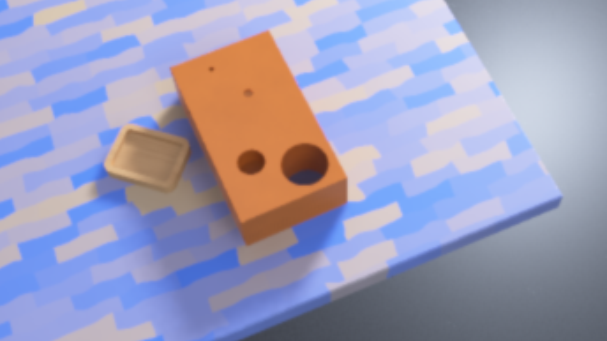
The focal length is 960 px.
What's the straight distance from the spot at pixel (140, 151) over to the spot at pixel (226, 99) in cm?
11.5
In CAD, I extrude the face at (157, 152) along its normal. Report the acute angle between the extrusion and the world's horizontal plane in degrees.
90
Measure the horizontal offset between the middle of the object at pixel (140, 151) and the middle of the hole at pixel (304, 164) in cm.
17.5
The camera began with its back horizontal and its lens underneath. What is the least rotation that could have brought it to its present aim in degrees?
28
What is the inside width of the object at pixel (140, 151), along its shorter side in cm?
4.8
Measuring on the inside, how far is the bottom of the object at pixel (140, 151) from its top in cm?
0.8
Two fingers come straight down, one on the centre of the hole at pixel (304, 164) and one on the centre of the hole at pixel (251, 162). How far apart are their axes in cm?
5.4
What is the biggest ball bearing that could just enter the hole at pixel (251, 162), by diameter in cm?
2.9
